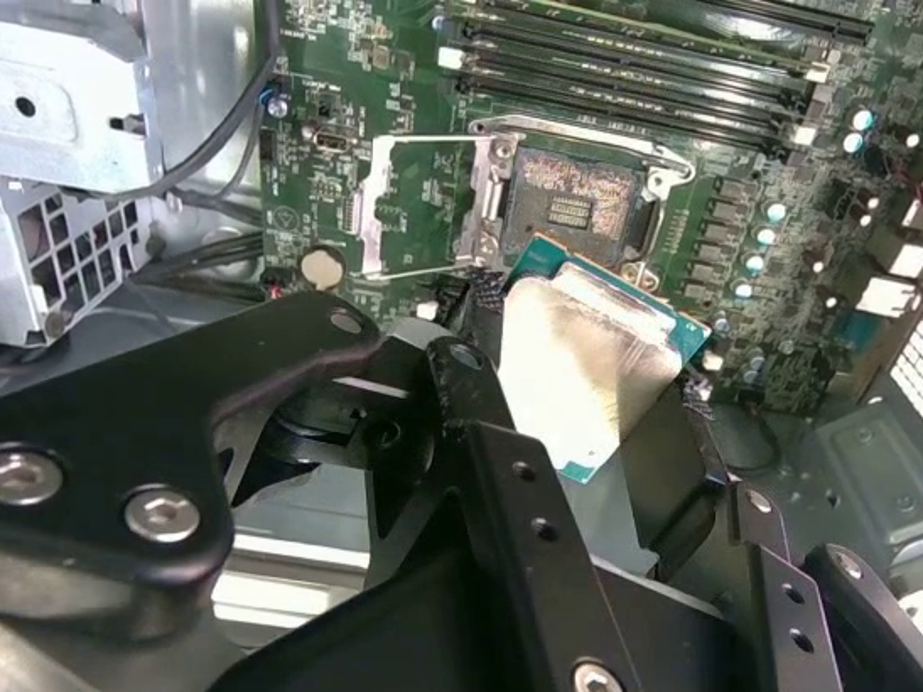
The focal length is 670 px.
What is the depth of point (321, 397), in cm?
10.2
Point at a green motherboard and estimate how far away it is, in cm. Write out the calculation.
Pixel: (706, 147)
Edges: (265, 206), (895, 206)
Span in the image = 895 - 265 = 630 px
Physical span ~ 29.1 cm
Distance from the camera = focal length * physical span / span in the image = 670 * 29.1 / 630 = 30.9 cm
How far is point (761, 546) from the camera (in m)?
0.10
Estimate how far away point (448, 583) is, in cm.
7.5
